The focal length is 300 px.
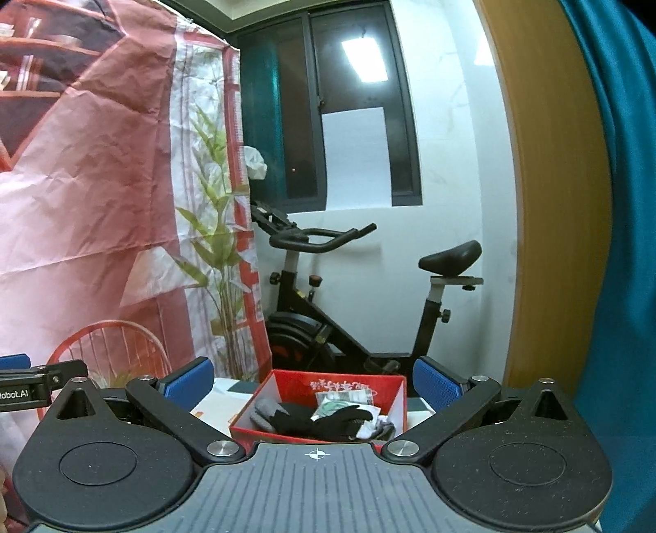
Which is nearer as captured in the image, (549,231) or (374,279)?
(549,231)

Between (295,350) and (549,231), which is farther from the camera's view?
(295,350)

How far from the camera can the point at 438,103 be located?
3.715 feet

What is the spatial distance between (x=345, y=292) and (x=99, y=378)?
1164 mm

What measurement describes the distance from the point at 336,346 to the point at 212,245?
0.661m

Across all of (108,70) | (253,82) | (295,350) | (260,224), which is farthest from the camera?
(253,82)

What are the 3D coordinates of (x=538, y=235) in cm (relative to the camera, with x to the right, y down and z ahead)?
(57.3, -13.0, 62.0)

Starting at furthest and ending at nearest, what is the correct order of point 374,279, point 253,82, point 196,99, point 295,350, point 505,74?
point 253,82
point 374,279
point 295,350
point 196,99
point 505,74

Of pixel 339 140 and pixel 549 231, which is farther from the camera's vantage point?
pixel 339 140

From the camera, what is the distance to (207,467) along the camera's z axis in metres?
0.050

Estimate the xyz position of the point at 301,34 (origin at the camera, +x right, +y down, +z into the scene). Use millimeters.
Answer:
(-79, -1538, 1389)

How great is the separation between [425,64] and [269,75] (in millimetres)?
950

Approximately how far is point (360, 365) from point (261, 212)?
0.749 m

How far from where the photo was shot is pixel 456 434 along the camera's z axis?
2.42 inches

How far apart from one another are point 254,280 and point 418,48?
1.343m

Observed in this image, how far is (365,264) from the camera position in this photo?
1.432 m

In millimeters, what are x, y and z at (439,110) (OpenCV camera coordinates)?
(567, -800, 1142)

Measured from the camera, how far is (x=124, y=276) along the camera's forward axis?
0.603 meters

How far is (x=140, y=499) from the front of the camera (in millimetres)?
36

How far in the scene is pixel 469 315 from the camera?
131.7cm

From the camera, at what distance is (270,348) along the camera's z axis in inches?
53.14

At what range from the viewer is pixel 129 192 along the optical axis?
1.972ft

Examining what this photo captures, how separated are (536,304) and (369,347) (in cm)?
94.1
